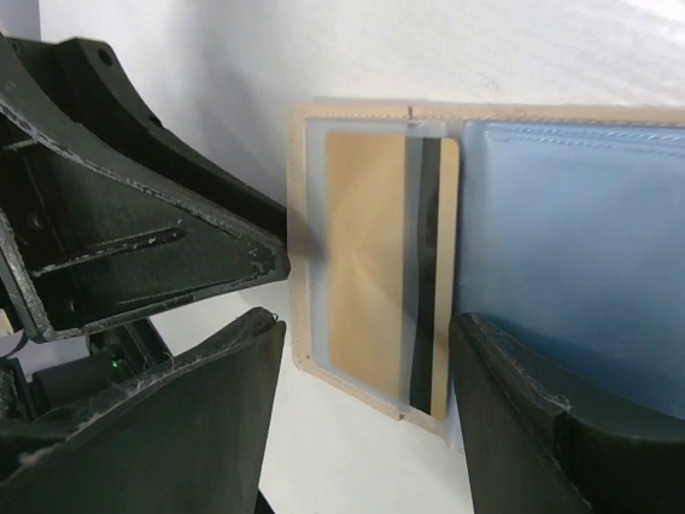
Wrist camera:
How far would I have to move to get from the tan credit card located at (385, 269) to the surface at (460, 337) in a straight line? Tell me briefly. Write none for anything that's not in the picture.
4.1 cm or so.
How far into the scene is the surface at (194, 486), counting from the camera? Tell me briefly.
About 8.2 cm.
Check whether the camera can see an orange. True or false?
False
